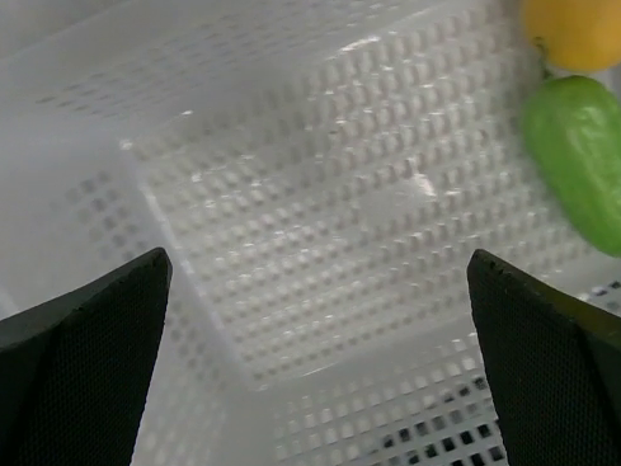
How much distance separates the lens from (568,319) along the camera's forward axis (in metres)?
0.086

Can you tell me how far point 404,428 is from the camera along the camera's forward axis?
11.84 inches

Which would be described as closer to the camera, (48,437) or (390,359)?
(48,437)

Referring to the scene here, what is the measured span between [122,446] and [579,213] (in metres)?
0.255

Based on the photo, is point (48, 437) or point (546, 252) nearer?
point (48, 437)

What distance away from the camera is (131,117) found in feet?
0.888

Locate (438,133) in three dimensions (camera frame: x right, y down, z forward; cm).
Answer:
(7.3, -5.8, 28.2)

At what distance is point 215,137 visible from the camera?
11.36 inches

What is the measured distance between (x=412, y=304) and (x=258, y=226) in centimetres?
11.4

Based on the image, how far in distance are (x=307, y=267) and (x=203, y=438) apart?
11.8 cm

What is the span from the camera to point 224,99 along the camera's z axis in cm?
27.8

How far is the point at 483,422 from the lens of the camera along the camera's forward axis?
11.33 inches

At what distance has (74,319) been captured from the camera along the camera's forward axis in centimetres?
8.8

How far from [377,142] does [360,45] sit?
55 mm

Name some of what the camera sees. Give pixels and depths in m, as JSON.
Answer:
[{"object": "basket", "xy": [288, 219], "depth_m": 0.308}]

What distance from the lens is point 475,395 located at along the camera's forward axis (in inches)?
11.82

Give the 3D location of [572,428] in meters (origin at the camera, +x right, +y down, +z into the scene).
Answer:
(0.045, 0.033, 0.083)

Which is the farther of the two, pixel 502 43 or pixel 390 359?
pixel 390 359
